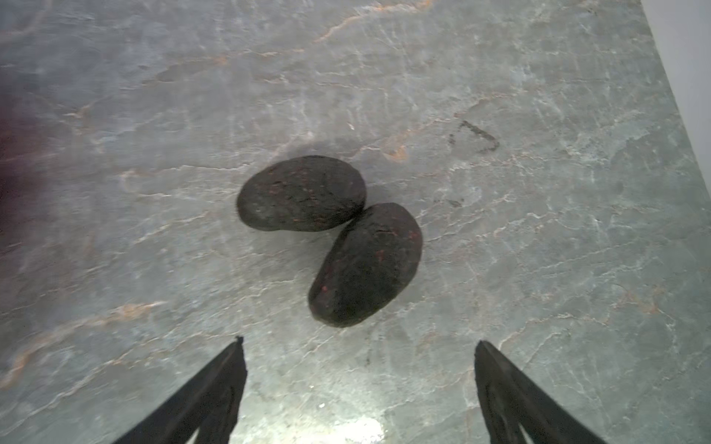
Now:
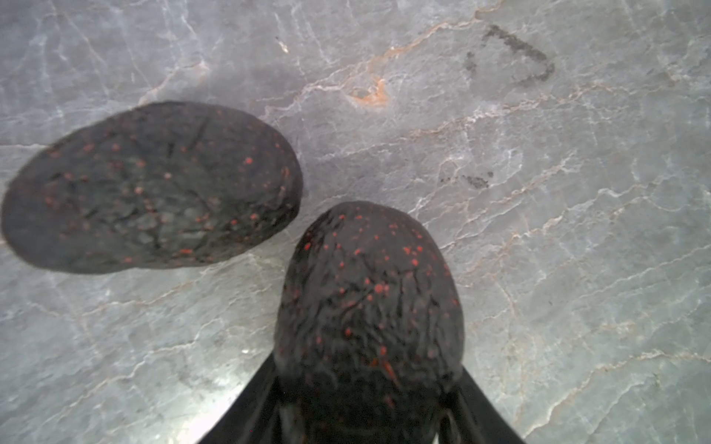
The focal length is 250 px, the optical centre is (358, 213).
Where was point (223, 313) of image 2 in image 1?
[310, 265]
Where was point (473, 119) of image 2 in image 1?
[453, 169]
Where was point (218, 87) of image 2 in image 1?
[316, 145]
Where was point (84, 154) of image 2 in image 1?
[286, 173]
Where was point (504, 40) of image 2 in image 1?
[470, 128]
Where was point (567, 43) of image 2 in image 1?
[506, 131]
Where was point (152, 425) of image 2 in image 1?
[267, 325]
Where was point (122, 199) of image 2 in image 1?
[303, 193]
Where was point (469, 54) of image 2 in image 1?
[451, 135]
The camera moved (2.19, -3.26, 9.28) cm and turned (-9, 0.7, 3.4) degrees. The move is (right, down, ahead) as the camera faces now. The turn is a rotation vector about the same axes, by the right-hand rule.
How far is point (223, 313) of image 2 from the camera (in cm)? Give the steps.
In image 1: (310, 265)
Lens distortion: small
With the camera's turn undone = (310, 265) rotated by (9, -0.7, -3.4) degrees = (310, 228)
Shift in x = 310 - 223 = 87 px
Pixels from centre = 310 - 358 = -48 px
Depth = (focal length · move right - pixels from centre · move ahead) / shift = (250 · 2.19 - (-48) · 9.28) / 87 = (547.5 - (-445.44)) / 87 = 992.94 / 87 = 11.4 cm
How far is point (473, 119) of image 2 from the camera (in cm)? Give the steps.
In image 1: (453, 169)
Lens distortion: small
With the camera's turn undone = (453, 169) rotated by (9, -0.7, -3.4) degrees = (449, 122)
Shift in x = 449 - 473 = -24 px
Pixels from centre = 449 - 358 = 91 px
Depth = (focal length · move right - pixels from centre · move ahead) / shift = (250 · 2.19 - 91 · 9.28) / (-24) = (547.5 - 844.48) / (-24) = -296.98 / (-24) = 12.4 cm
